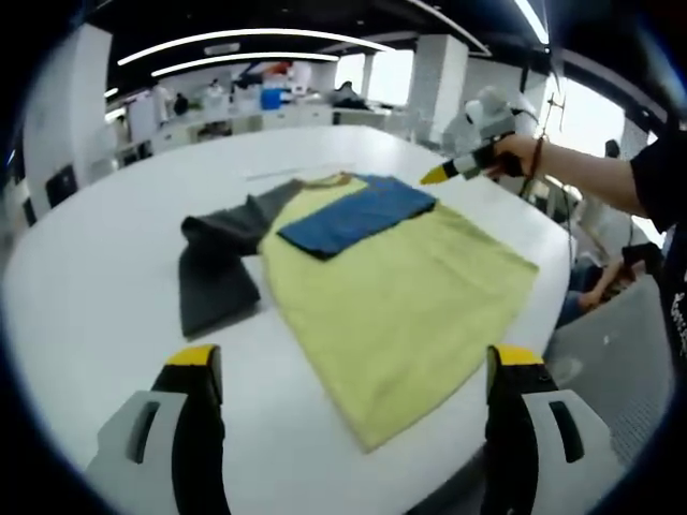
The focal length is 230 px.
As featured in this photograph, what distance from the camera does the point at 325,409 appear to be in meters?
0.140

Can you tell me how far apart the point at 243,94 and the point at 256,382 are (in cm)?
250.4

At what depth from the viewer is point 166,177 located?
0.449 metres

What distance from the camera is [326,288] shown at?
0.768ft

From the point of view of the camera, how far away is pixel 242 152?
60.5 centimetres

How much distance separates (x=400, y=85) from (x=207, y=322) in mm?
5818

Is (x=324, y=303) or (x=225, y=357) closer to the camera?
(x=225, y=357)

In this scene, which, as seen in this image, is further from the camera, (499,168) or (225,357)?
(499,168)

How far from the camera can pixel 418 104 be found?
3740 millimetres

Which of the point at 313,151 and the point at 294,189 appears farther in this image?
the point at 313,151

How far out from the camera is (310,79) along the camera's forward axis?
15.905 ft

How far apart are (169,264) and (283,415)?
0.235 meters

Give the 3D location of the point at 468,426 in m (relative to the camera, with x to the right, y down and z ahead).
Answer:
(0.095, 0.141, 0.127)

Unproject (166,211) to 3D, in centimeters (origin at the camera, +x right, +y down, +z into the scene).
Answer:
(-34.8, -7.7, 31.9)

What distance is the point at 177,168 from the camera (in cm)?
49.8

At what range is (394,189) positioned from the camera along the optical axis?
1.454ft

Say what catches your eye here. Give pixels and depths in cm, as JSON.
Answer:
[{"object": "yellow T-shirt", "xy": [397, 290], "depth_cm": 24.1}]

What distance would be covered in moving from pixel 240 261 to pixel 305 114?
7.802 ft
